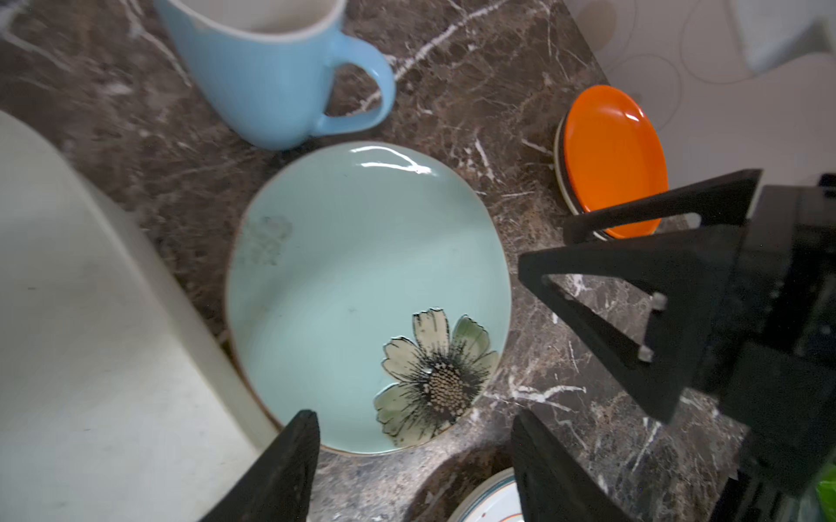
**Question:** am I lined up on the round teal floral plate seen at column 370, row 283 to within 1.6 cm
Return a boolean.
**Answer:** false

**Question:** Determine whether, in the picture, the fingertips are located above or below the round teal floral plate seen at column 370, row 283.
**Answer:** below

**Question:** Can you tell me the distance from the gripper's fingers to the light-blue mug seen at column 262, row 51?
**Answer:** 15.1 cm

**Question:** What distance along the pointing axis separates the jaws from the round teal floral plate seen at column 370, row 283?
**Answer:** 12.1 cm

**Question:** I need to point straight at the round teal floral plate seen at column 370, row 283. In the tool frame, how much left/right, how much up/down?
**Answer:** left 3.0 cm, then down 2.1 cm

